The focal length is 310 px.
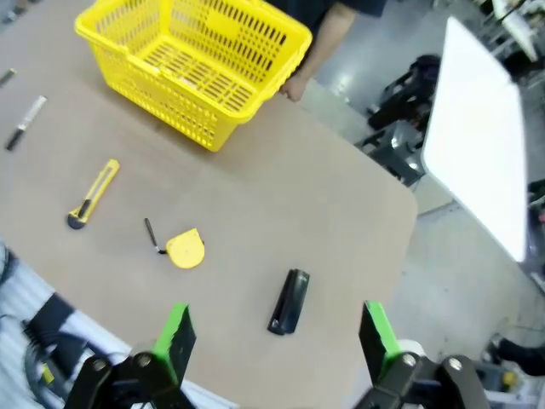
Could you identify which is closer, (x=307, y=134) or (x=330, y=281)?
(x=330, y=281)

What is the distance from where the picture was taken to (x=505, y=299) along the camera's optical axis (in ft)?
6.98

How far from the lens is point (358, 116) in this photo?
1990mm

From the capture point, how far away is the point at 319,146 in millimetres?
662

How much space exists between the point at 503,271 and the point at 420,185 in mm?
1284

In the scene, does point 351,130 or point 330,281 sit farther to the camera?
point 351,130

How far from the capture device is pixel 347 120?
193.8 centimetres

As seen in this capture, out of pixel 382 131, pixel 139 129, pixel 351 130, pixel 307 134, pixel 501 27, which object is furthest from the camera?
pixel 501 27

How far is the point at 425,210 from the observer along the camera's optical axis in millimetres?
1968

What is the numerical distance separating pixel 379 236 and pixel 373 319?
572 millimetres

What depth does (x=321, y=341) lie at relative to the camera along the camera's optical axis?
0.55 meters

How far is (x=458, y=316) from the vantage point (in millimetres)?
1884

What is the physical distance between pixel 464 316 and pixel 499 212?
1429 millimetres

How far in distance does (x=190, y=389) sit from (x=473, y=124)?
1229 millimetres

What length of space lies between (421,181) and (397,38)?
1582mm

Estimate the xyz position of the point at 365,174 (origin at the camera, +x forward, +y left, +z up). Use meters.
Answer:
(0.684, -0.212, 0.087)

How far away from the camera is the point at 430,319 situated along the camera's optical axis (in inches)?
70.60

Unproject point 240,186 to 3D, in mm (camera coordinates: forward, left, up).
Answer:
(579, 61, 49)

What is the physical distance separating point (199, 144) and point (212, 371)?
415 millimetres

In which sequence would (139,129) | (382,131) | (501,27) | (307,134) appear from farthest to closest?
1. (501,27)
2. (382,131)
3. (307,134)
4. (139,129)

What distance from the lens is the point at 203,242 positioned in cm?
51.9

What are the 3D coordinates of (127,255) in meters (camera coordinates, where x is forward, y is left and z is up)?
(0.481, 0.246, -0.072)

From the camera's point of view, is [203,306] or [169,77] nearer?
[169,77]
